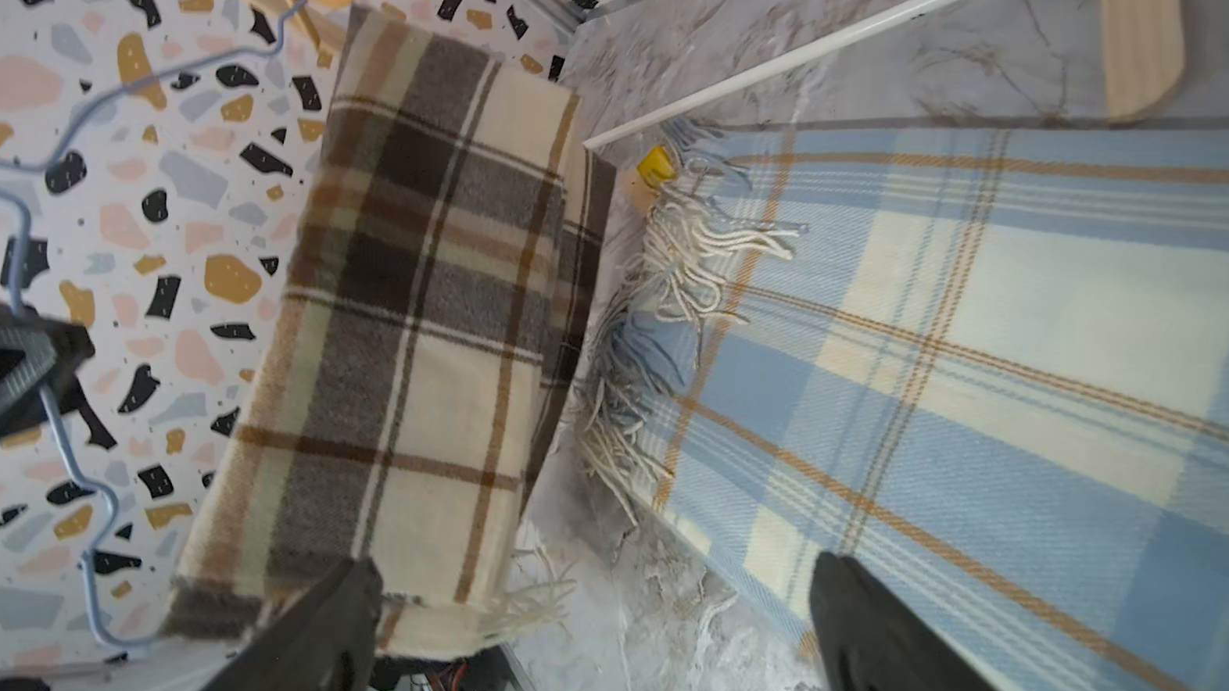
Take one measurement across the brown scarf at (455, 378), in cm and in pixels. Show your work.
Real size ≈ 20.9 cm
Edges: (277, 322), (560, 411)
Size in the image = sqrt((560 - 277)^2 + (411 - 322)^2) = 297 px
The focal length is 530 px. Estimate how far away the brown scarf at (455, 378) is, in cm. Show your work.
Depth = focal length * real size / size in the image = 530 * 20.9 / 297 = 37.3 cm
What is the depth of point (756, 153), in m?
0.442
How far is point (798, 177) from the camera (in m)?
0.405
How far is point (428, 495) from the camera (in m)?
0.323
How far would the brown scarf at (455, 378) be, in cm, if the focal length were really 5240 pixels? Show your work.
Depth = focal length * real size / size in the image = 5240 * 20.9 / 297 = 368.7 cm
